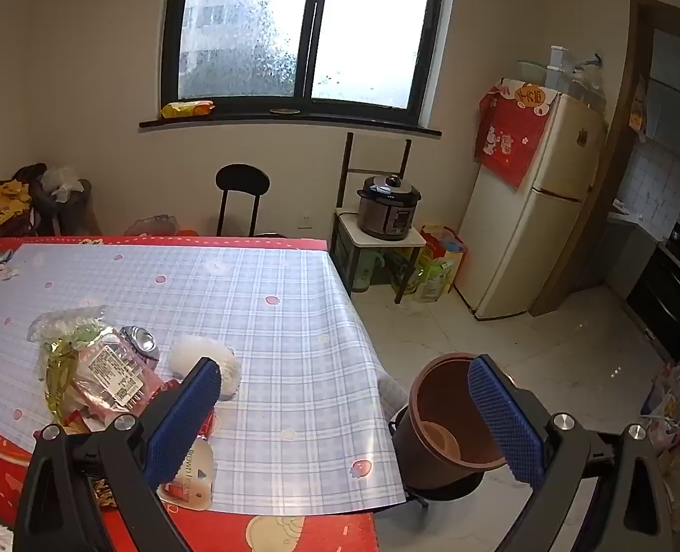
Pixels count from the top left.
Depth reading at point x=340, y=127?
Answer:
The camera is 1.41 meters from point x=340, y=127.
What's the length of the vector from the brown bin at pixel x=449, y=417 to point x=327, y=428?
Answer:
Around 0.42 meters, point to point.
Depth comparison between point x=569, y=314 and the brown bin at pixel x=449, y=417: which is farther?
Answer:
Point x=569, y=314 is deeper.
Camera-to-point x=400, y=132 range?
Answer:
1.49 meters or so.
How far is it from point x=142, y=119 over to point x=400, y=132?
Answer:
1.32 meters
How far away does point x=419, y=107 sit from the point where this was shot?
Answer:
1.54 meters, roughly.
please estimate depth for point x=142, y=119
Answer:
Maybe 1.09 meters.
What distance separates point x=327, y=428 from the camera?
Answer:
0.40 meters from the camera.
